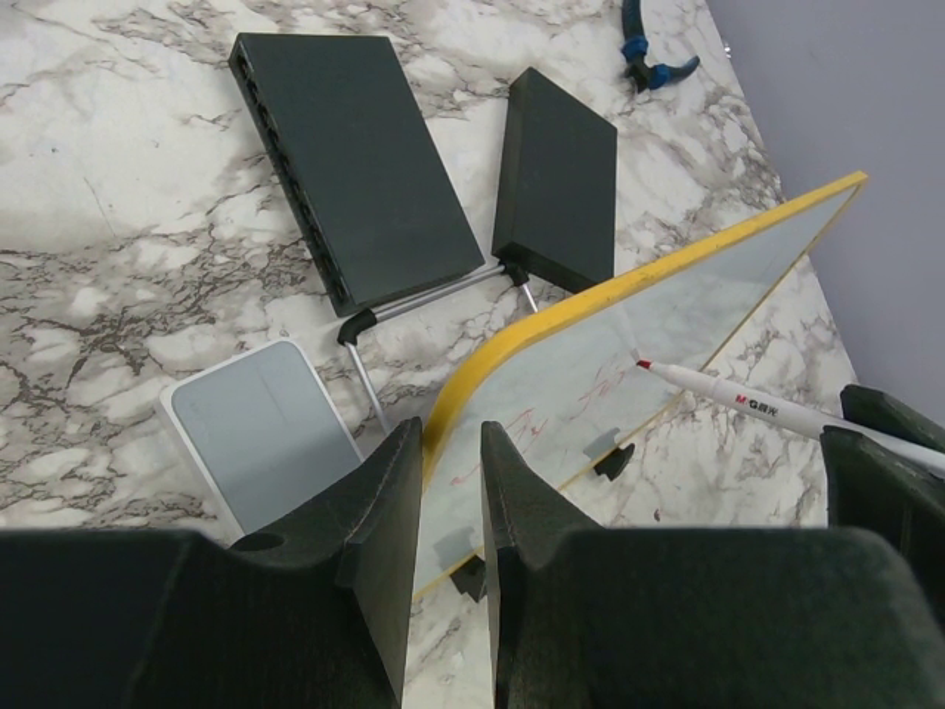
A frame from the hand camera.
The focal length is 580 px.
- Is the marker on the gripper's right or left side? Answer in a sentence.
- The marker is positioned to the gripper's right.
- How far off is the marker from whoever took this picture in inches? Answer in a sentence.
- Relative to the camera, the marker sits at a depth of 7.8 in.
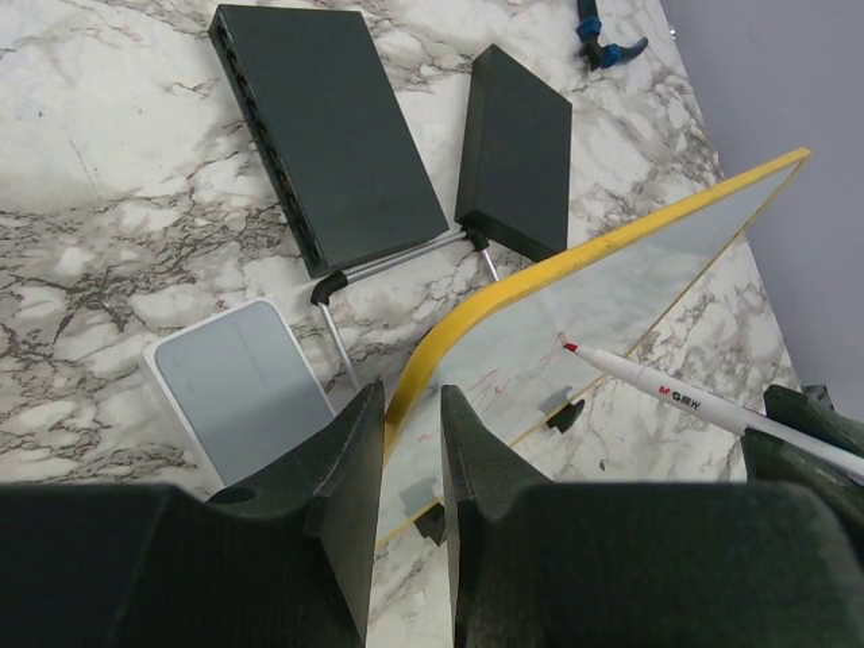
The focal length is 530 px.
- Is the marker on the gripper's right or left side? Answer in a sentence.
- The marker is positioned to the gripper's right.
- How far off is the marker from whoever took this picture in inches? Answer in a sentence.
- Relative to the camera, the marker sits at a depth of 7.2 in.
